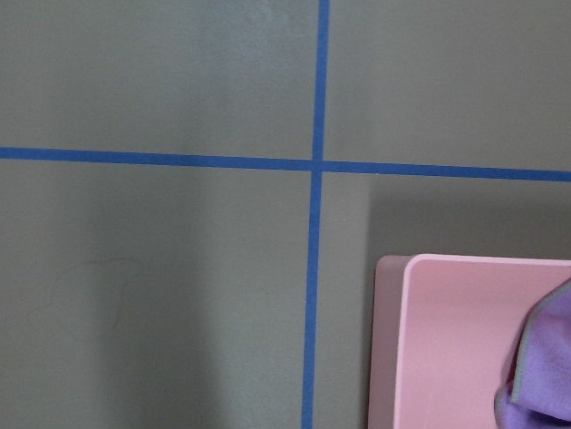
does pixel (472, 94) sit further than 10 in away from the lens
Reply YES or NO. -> YES.
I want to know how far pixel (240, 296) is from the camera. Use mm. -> Around 376 mm.
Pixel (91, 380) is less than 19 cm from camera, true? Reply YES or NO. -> NO.
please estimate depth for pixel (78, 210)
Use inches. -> Around 14.5 in.
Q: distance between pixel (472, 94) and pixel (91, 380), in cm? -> Around 43.1 cm.
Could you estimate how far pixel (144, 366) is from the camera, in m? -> Around 0.370 m.
